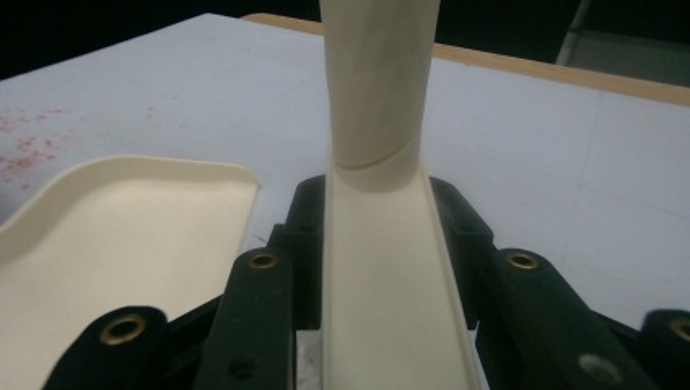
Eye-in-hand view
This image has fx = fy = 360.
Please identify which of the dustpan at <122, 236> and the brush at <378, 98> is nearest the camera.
The brush is closest.

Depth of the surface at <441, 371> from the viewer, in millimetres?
Maybe 61mm.

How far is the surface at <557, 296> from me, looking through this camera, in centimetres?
I'd say 6.1cm.

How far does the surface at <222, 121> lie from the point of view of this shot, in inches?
Somewhere near 11.3in.

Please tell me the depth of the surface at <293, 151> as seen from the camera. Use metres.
Roughly 0.252m from the viewpoint.

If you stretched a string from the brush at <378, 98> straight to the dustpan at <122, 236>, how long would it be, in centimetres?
approx 17.8cm

